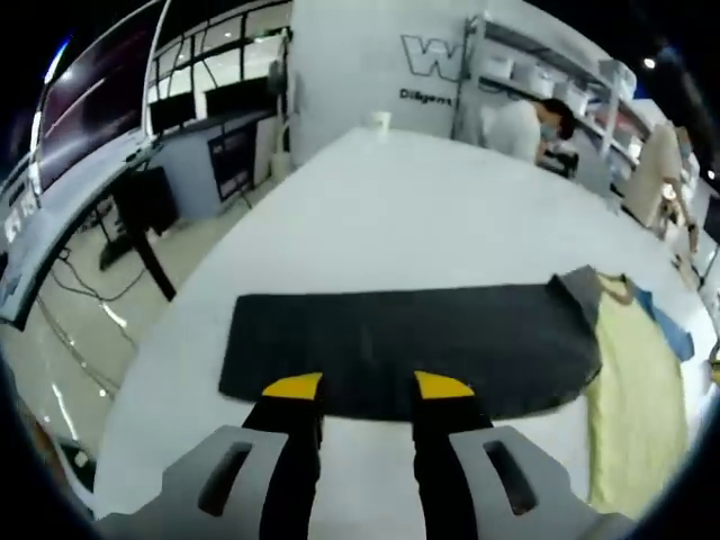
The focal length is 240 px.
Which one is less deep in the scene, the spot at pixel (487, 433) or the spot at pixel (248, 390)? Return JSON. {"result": "spot at pixel (487, 433)"}
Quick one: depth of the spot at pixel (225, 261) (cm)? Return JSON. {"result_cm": 25}
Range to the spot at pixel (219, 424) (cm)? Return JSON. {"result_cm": 13}
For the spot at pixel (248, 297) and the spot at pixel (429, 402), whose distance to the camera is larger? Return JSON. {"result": "spot at pixel (248, 297)"}
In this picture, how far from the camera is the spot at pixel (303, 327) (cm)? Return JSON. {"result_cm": 19}
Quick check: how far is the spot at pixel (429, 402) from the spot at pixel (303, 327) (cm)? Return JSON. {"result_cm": 13}
